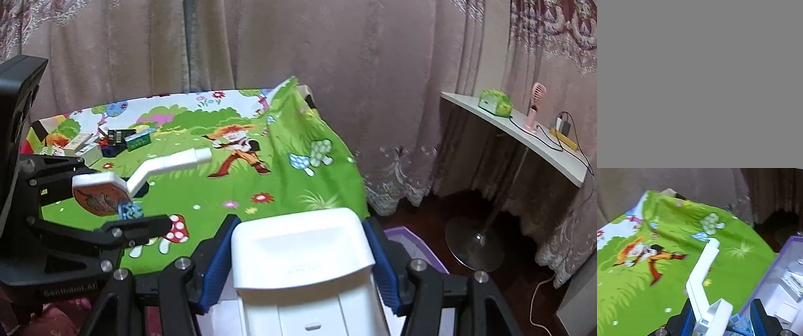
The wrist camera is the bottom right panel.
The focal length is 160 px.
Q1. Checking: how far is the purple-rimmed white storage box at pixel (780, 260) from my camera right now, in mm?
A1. 301 millimeters

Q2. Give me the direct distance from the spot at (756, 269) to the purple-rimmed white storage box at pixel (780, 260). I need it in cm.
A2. 6.0 centimeters

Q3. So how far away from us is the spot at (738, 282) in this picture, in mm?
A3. 281 millimeters

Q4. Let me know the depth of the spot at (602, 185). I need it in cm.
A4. 51.9 centimeters

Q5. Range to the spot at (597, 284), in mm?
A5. 391 millimeters

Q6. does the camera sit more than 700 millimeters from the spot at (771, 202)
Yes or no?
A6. yes

